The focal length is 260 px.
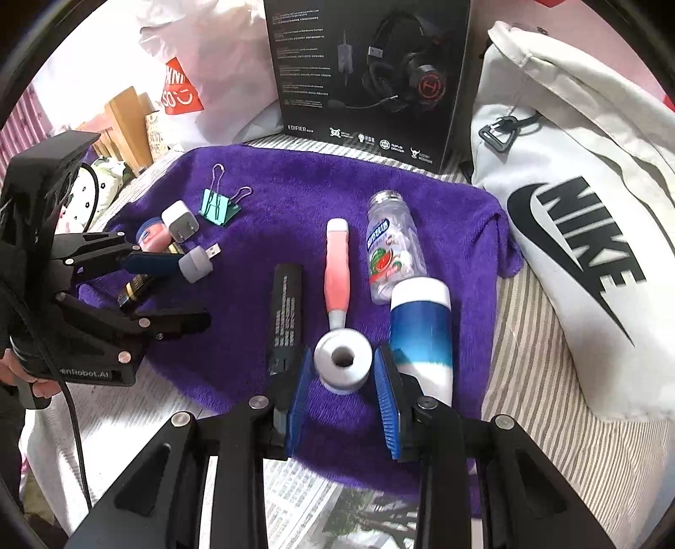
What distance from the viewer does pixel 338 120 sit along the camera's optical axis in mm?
251

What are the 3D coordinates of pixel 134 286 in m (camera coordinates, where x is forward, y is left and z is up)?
(0.171, 0.181, 0.001)

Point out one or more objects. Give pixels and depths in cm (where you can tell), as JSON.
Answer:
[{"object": "clear candy bottle", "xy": [392, 249]}, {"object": "blue-and-white tube", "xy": [422, 330], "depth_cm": 12.4}, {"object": "pink pen", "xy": [337, 270], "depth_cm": 17.0}, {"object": "black stick", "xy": [287, 308], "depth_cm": 15.7}, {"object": "black headset box", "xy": [367, 71], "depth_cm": 18.5}]

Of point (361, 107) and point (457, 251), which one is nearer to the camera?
point (457, 251)

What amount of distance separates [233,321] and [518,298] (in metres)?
0.216

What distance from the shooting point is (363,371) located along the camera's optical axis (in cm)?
12.0

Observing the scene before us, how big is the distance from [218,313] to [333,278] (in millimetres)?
86

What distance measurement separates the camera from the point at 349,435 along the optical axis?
0.127 m

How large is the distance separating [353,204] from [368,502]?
220 mm

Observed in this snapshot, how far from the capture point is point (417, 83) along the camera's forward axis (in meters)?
0.175

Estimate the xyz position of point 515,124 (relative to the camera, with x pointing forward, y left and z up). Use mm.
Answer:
(149, -143, 135)

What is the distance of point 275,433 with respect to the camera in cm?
6.6

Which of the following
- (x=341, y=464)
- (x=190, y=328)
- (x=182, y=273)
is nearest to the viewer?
(x=341, y=464)

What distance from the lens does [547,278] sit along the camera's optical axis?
0.500 ft

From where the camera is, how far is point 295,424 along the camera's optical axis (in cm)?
7.3

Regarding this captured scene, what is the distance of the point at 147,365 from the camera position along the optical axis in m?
0.153

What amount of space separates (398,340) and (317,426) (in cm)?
6.7

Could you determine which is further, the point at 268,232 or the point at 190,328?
the point at 268,232
